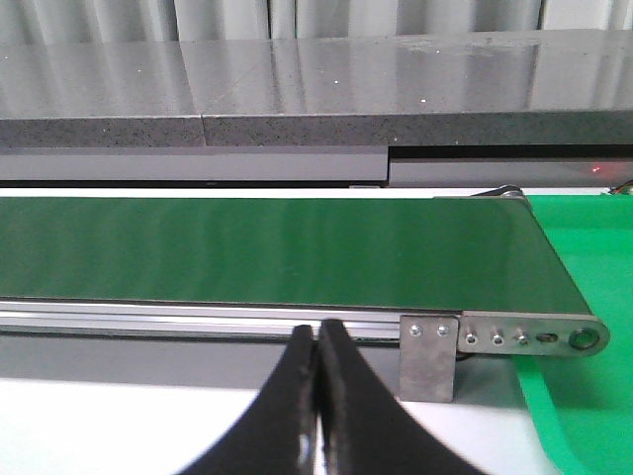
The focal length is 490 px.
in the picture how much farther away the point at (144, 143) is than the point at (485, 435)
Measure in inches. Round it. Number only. 12
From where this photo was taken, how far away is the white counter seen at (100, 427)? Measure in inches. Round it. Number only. 12
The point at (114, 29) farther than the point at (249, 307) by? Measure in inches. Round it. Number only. 35
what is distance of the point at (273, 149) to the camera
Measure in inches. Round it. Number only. 24
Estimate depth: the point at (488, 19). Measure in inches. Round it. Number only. 43
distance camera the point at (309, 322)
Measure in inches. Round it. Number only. 12
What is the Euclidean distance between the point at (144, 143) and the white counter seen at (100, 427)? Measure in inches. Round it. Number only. 15
